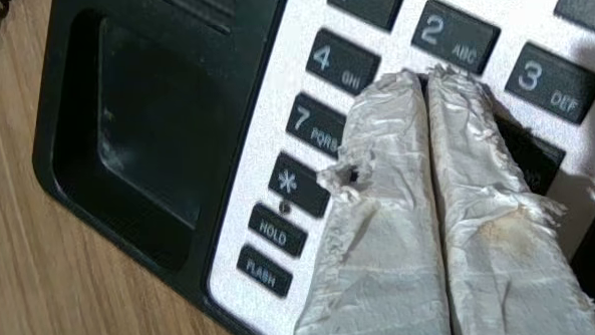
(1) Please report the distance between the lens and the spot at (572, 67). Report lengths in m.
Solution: Approximately 0.104 m.
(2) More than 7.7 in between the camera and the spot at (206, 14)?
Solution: No
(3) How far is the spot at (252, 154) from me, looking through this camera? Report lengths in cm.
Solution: That's 14.9 cm.
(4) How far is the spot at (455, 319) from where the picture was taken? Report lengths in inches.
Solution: It's roughly 2.9 in from the lens.
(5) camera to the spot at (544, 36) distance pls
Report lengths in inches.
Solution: 4.1 in, roughly.
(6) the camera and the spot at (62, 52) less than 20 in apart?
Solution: Yes
